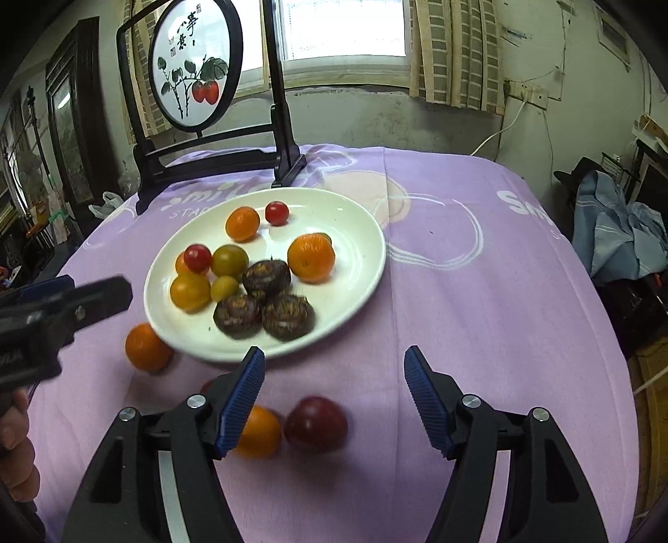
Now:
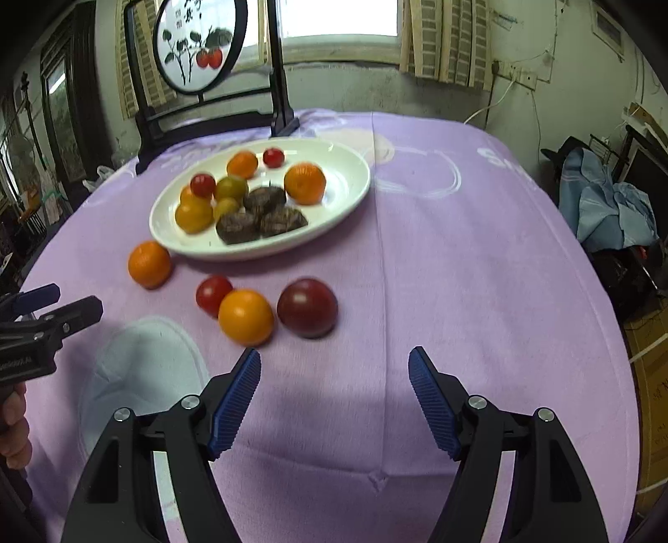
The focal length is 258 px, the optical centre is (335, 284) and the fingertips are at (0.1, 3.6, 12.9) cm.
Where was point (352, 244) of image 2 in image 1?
[364, 336]
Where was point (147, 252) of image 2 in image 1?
[142, 339]
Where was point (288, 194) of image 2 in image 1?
[292, 272]
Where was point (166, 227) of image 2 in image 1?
[161, 304]
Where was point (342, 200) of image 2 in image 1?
[354, 280]
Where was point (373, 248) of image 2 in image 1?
[387, 340]
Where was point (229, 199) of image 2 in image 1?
[227, 277]
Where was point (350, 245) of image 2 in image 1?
[362, 337]
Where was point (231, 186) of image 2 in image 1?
[229, 260]
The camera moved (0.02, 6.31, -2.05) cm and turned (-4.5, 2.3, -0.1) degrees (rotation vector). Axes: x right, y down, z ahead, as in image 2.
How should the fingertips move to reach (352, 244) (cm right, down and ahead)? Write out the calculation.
Same point in image 1: (364, 336)
Lens distortion: small
With the camera's turn undone = (364, 336) rotated by (4.5, -2.3, 0.1) degrees = (353, 315)
Parallax in y = 315 - 244 = 71 px
Pixels from centre = 315 - 284 = 31 px
Depth = (focal length · move down - pixels from centre · move ahead) / parallax = (258 · 6.31 - 31 · (-2.05)) / 71 = (1627.98 - (-63.55)) / 71 = 1691.53 / 71 = 23.8 cm
Right of the camera = (x - centre x) · depth / focal length = (352 - 335) · 23.8 / 258 = 1.6 cm
Down from the camera = (y - centre y) · depth / focal length = (244 - 284) · 23.8 / 258 = -3.7 cm
Offset = (right, down, depth) - fingertips = (1.6, -3.7, 23.8) - (0.1, 3.6, 12.9) = (1.5, -7.3, 10.9) cm
Would the fingertips close on that exact spot? no
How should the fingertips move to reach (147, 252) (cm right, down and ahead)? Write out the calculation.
Same point in image 1: (142, 339)
Lens distortion: too large to triangulate
Estimated depth ≈ 18.7 cm
Right of the camera ≈ -17.1 cm
Down from the camera ≈ -2.9 cm
Offset = (right, down, depth) - fingertips = (-17.1, -2.9, 18.7) - (0.1, 3.6, 12.9) = (-17.2, -6.5, 5.8) cm
Would the fingertips close on that exact spot? no
